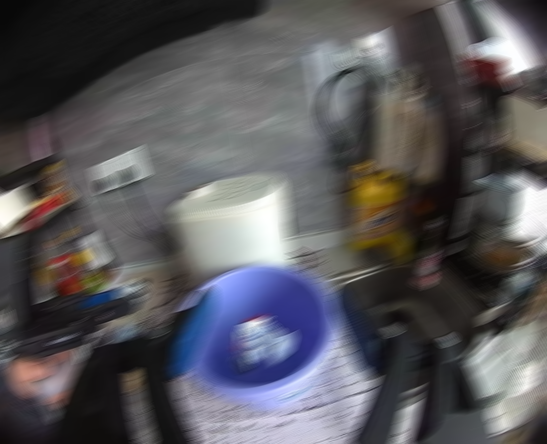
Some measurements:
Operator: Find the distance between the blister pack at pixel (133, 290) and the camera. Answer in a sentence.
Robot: The blister pack at pixel (133, 290) sits 17.9 centimeters from the camera.
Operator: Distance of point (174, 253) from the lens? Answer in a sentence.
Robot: Relative to the camera, point (174, 253) sits at a depth of 56.8 centimeters.
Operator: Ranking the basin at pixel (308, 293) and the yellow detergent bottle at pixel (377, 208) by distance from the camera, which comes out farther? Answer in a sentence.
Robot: Ranking the basin at pixel (308, 293) and the yellow detergent bottle at pixel (377, 208) by depth, the farther comes out as the yellow detergent bottle.
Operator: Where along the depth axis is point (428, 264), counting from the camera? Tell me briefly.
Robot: Looking through the camera, point (428, 264) is about 36.3 centimeters away.
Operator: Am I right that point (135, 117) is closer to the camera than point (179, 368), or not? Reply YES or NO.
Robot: NO.
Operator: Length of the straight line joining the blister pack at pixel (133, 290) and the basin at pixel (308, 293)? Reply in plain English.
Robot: Straight-line distance, the blister pack at pixel (133, 290) to the basin at pixel (308, 293): 21.7 centimeters.
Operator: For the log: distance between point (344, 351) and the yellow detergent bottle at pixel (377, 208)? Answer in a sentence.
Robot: The vector from point (344, 351) to the yellow detergent bottle at pixel (377, 208) has a length of 35.8 centimeters.
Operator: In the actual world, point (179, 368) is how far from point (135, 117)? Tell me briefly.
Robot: The distance separating point (179, 368) and point (135, 117) is roughly 56.4 centimeters.
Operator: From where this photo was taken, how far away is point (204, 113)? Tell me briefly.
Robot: From the lens, point (204, 113) is about 41.7 centimeters away.
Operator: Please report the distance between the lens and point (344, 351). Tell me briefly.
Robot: The depth of point (344, 351) is 32.1 centimeters.
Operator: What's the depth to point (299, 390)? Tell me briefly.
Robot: The distance between the lens and point (299, 390) is 21.1 centimeters.
